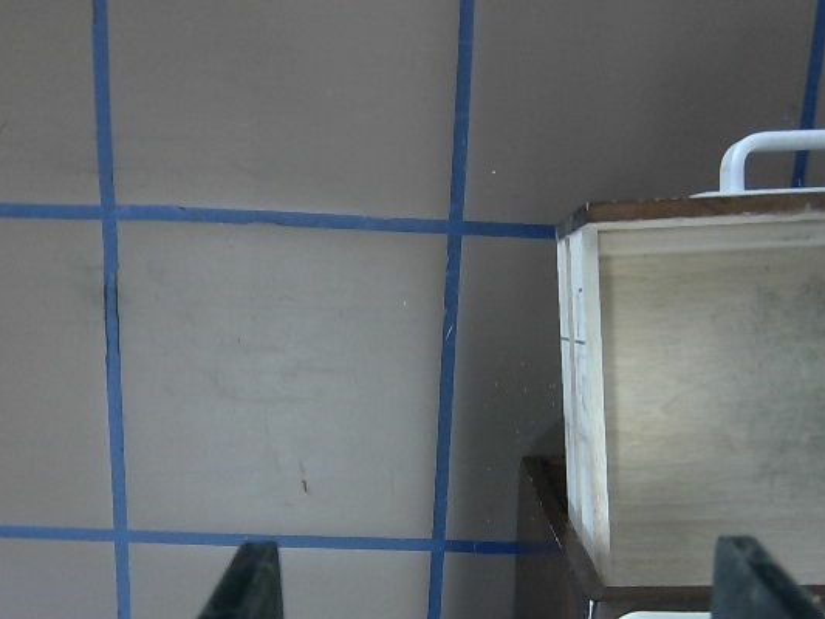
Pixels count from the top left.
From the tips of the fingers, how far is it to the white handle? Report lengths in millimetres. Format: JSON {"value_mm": 306}
